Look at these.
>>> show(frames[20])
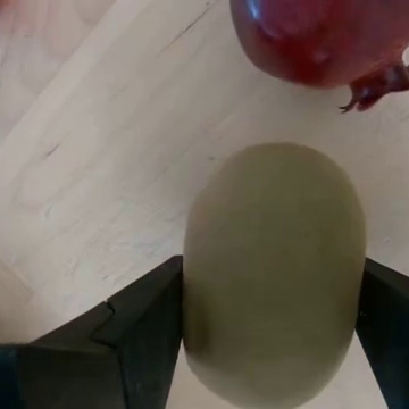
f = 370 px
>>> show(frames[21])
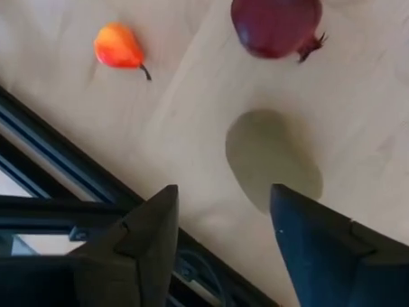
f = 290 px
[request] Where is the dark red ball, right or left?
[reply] Right
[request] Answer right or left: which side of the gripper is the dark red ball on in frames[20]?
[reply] Right
